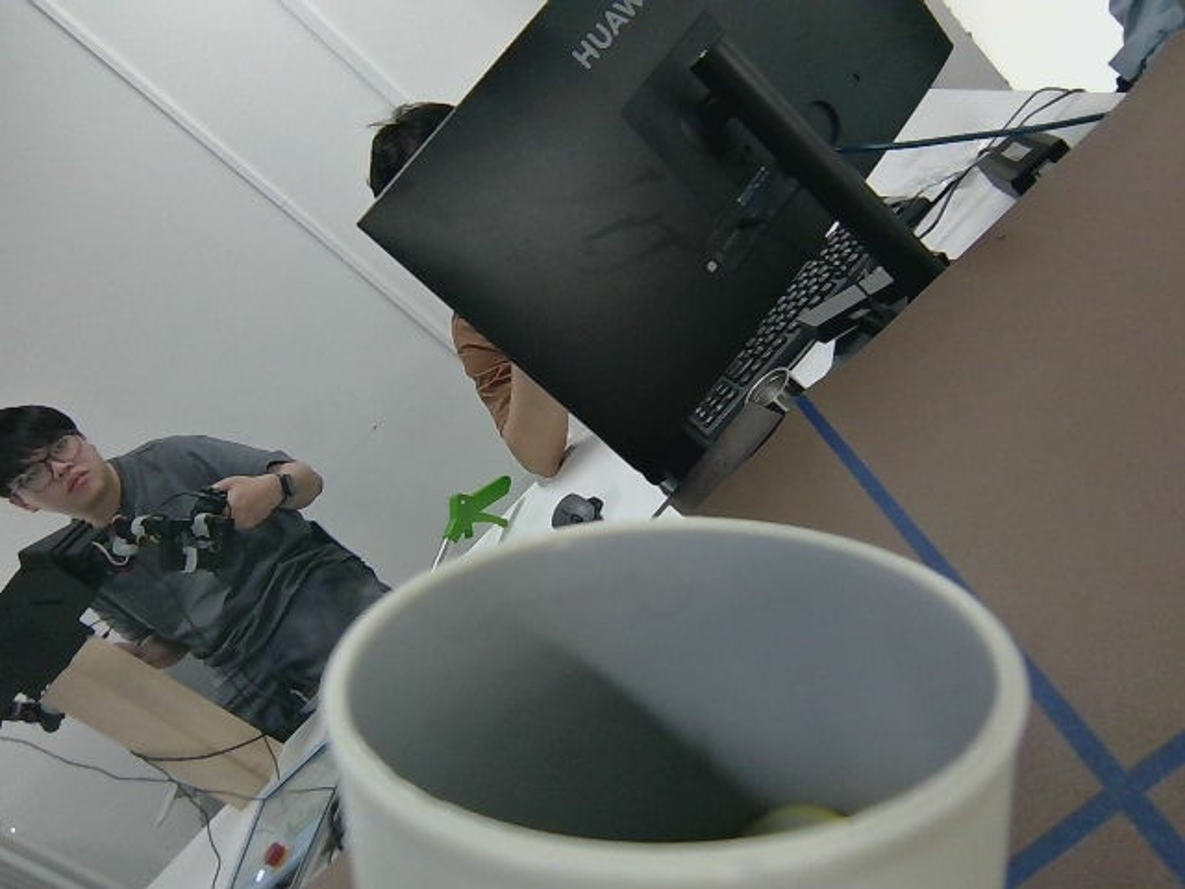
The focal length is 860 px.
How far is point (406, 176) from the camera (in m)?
0.651
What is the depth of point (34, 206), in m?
2.329
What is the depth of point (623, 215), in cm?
71.4
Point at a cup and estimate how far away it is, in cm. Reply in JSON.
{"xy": [578, 708], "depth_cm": 15.1}
